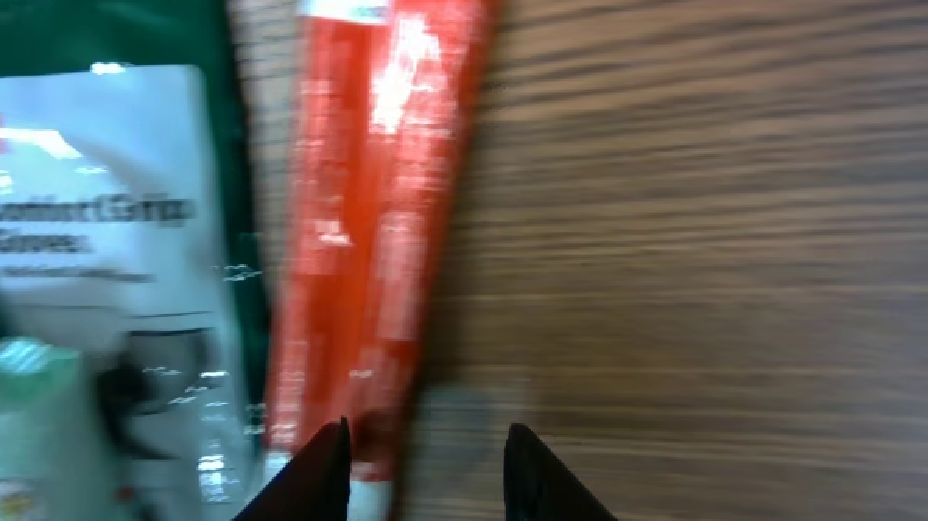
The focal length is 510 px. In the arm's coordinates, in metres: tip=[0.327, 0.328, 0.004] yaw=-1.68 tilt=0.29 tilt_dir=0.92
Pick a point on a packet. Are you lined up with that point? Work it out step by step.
Packet: pixel (91, 182)
Going straight down, the gripper lands at: (441, 408)
Error right in the picture ≈ -0.070 m
Error up in the picture ≈ 0.047 m
Picture right, in the arm's axes = (cos(yaw), sin(yaw)) = (cos(-1.68), sin(-1.68)) = (-0.109, -0.994)
Picture up, in the arm's axes = (-sin(yaw), cos(yaw)) = (0.994, -0.109)
Move = error right · picture right + error up · picture up = -0.070 · (-0.109, -0.994) + 0.047 · (0.994, -0.109) = (0.054, 0.064) m
Target = tip + move = (0.327, 0.328) + (0.054, 0.064) = (0.381, 0.392) m
Distance to move = √(0.054² + 0.064²) = 0.084 m
Lined up (within 0.02 m)? 0.084 ≥ 0.02, so no
